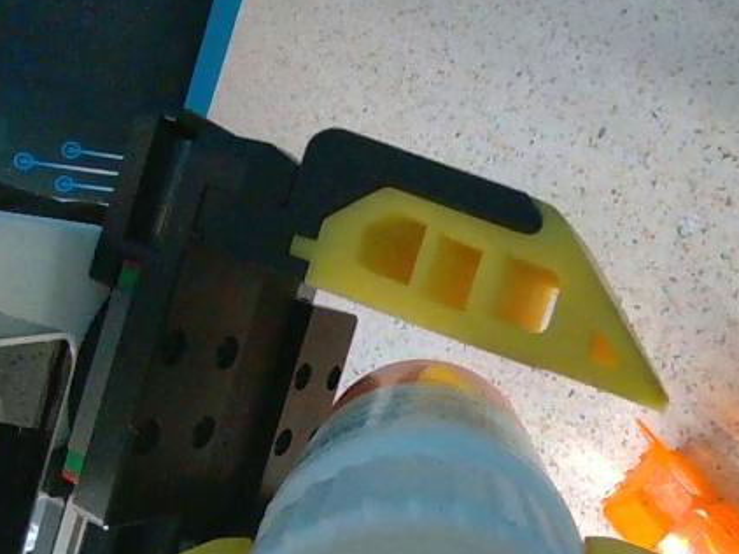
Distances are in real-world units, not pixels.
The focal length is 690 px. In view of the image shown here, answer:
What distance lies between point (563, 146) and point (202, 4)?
46.1 cm

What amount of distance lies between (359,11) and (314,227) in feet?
1.327

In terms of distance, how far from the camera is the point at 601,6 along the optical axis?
0.328 m

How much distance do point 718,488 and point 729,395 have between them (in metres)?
0.039

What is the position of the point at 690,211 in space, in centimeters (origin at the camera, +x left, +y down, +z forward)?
(-13.7, -2.8, 28.7)

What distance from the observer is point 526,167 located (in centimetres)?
35.8

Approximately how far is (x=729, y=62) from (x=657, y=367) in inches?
5.15

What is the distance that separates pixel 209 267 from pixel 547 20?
11.38 inches

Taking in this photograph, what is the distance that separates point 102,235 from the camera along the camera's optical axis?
123 mm

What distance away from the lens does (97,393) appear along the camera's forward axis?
0.121 metres

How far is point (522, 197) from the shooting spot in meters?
0.107

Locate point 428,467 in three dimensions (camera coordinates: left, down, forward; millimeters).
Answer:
(-6, 21, 74)

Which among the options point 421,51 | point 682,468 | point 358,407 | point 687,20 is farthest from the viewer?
point 421,51

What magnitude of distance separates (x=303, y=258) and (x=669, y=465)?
223mm

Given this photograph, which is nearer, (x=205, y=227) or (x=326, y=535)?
(x=326, y=535)

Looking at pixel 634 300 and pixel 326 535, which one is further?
pixel 634 300

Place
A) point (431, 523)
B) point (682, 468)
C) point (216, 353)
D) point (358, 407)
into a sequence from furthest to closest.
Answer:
point (682, 468)
point (216, 353)
point (358, 407)
point (431, 523)

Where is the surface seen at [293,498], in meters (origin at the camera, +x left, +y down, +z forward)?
(0.008, 0.024, 0.074)

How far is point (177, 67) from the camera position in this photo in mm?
695

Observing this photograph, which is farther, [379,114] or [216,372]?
[379,114]

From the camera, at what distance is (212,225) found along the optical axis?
11.7 centimetres

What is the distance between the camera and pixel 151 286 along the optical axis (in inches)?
4.65

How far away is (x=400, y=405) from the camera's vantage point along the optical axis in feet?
0.317
